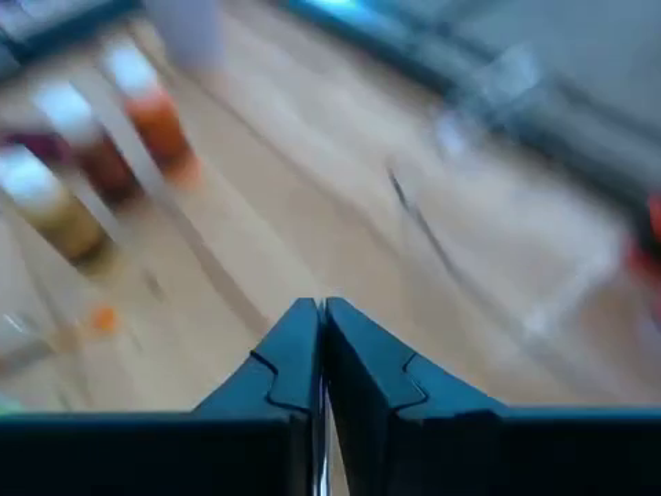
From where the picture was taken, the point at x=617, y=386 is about 25cm away.
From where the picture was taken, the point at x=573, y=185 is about 32cm away.
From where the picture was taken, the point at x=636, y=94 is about 38cm away.
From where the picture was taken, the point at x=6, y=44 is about 48cm away.
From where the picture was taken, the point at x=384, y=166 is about 35cm away.
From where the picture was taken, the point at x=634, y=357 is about 26cm away.
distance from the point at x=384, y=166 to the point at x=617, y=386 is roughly 20cm
